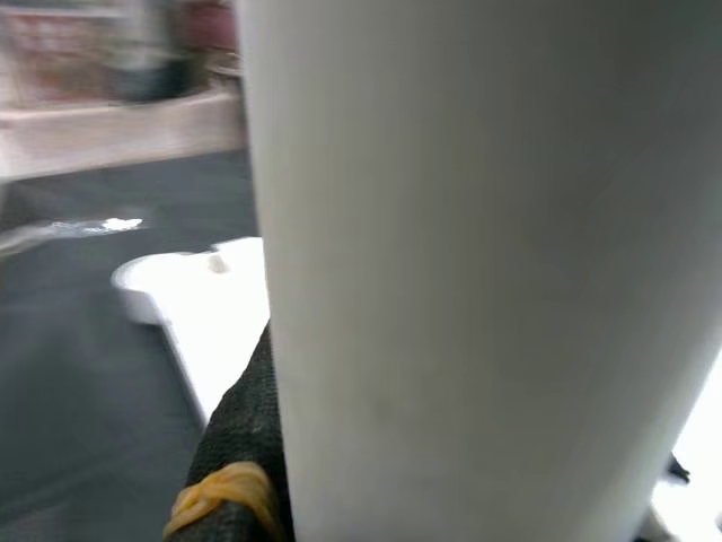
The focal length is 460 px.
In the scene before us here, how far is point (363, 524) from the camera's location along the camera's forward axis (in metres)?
0.066

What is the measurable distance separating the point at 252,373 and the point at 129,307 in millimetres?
294

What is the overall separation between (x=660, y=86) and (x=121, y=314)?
13.61 inches

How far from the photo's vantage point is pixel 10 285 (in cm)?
35.2

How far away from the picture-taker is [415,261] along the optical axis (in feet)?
0.165

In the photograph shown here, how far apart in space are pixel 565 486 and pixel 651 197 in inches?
1.51

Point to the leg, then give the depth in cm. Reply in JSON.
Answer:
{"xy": [450, 259], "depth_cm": 4.9}

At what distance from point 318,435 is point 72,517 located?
21.1 cm

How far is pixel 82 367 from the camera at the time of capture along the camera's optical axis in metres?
0.281

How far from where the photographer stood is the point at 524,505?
62 millimetres

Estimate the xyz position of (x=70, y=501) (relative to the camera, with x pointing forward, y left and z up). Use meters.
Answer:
(0.213, 0.138, -0.110)

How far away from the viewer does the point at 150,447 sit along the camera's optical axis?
23.6cm

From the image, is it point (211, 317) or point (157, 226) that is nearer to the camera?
point (211, 317)

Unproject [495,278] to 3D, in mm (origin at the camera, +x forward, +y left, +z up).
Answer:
(49, -14, -1)

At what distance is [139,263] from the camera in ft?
1.227

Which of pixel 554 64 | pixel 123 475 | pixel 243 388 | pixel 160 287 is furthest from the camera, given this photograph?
pixel 160 287

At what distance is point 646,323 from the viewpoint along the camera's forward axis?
0.050 m

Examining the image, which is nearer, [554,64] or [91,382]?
[554,64]
